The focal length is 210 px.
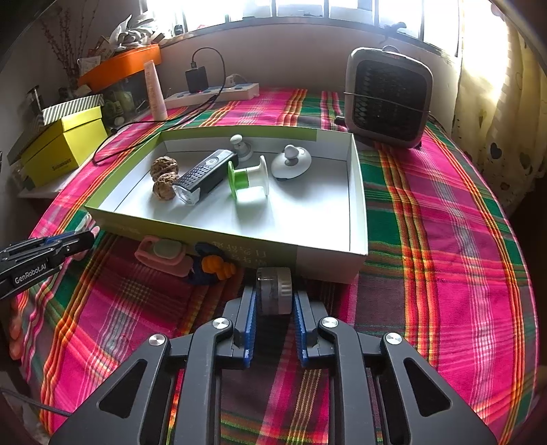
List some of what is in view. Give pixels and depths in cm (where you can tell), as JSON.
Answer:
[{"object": "bright plaid cloth", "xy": [427, 219], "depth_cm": 15.8}, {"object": "grey cap", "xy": [273, 291], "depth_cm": 10.1}, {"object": "cream curtain", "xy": [496, 102]}, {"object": "plain pale wall", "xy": [290, 58], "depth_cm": 42.4}]

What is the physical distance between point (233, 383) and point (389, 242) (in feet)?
0.477

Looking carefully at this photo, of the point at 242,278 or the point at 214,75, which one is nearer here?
the point at 242,278

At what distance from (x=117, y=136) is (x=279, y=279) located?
0.522 m

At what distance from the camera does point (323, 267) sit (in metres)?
0.115

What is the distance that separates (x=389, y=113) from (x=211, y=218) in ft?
0.806

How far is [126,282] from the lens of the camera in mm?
135

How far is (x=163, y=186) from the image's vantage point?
171 mm

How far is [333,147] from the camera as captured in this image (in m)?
0.203

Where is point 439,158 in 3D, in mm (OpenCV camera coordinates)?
(258, -110, 234)

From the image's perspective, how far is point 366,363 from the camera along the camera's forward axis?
6.1 centimetres

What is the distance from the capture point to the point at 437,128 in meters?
0.329

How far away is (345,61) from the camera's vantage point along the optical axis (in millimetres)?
398

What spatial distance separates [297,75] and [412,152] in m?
0.398

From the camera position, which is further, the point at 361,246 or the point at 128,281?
the point at 128,281

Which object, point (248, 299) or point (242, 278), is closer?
point (248, 299)

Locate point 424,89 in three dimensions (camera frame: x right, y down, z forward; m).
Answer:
(0.186, -0.171, 0.161)

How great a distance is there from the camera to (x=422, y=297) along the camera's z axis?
0.377 ft
